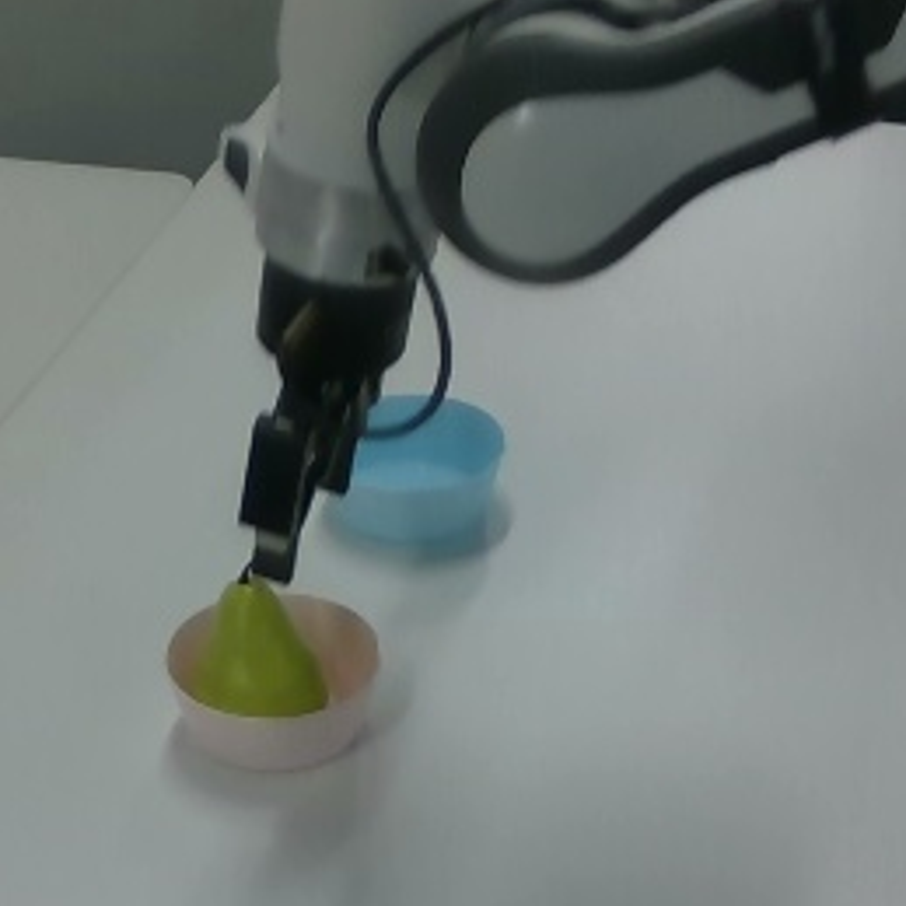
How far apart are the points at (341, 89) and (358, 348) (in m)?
0.13
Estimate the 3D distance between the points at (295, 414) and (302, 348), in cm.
3.2
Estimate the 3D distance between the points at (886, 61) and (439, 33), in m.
0.19
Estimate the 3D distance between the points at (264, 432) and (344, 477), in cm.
14.3
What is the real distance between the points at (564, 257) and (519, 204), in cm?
3.2
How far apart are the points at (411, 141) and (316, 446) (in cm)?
16.9
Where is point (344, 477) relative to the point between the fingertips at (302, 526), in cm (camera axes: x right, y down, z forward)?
2.4, -2.8, 2.5
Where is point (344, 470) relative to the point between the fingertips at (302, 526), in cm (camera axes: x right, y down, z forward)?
2.4, -3.1, 2.3
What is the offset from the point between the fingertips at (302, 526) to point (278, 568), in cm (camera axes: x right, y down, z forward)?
-1.6, 2.4, -5.0
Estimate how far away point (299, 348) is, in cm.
101.4
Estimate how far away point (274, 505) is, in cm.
103.6
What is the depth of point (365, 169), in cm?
94.4
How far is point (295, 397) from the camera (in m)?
1.03
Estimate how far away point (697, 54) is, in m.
0.81
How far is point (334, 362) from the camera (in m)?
1.01
